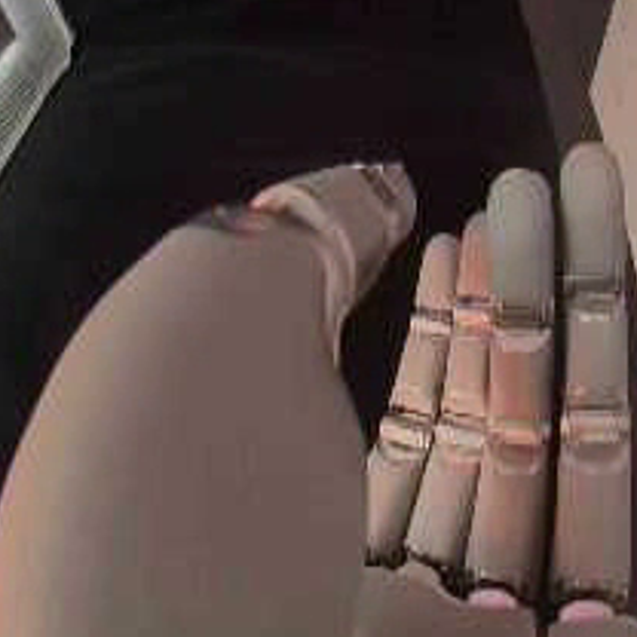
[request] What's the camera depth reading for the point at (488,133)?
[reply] around 79.5 centimeters
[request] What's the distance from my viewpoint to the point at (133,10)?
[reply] around 119.1 centimeters
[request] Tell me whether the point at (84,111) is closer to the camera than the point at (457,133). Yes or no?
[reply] no
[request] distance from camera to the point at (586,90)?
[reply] around 31.5 centimeters
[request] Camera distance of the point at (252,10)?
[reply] around 110.6 centimeters
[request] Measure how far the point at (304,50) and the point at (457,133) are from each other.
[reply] around 44.3 centimeters
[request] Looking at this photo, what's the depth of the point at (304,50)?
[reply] around 99.3 centimeters
